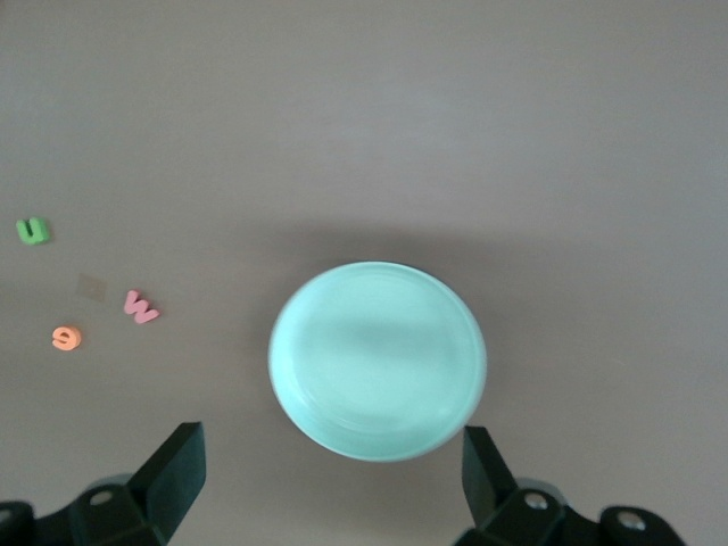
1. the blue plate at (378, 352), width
Looks like 20.0 cm.
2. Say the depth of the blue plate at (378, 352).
About 42.9 cm from the camera.
